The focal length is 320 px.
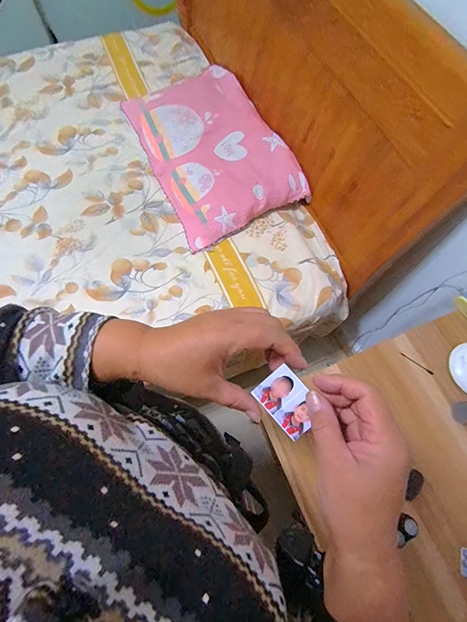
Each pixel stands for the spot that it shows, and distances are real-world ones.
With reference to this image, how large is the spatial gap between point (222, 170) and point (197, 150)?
13.5 centimetres

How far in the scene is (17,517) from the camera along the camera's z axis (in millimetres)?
168

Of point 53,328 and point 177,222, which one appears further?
point 177,222

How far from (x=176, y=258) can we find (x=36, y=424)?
84.3cm

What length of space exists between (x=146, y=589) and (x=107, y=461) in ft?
0.26

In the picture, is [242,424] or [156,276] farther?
[242,424]

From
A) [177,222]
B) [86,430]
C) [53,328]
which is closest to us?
[86,430]

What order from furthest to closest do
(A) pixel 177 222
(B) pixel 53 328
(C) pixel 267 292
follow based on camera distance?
(A) pixel 177 222 → (C) pixel 267 292 → (B) pixel 53 328

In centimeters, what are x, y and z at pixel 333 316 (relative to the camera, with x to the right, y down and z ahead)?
(32.8, 1.8, 104.5)

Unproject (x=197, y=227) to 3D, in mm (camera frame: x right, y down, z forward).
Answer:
(-119, -273, 1043)

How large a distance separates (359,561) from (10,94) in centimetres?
174.5

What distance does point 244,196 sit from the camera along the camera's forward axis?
101.8 centimetres

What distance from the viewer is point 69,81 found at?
130.8 cm

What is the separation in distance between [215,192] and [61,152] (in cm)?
63.1

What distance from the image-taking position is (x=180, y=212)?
42.46 inches

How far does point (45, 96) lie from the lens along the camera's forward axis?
51.15 inches

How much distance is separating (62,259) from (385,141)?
966 millimetres

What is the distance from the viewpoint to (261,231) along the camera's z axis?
1061mm

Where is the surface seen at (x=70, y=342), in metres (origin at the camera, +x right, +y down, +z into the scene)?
(-0.139, 0.027, 0.272)

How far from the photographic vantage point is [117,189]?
1.13 metres

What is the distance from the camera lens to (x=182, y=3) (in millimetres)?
1395

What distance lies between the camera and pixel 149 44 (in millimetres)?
1394

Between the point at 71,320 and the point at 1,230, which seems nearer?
the point at 71,320
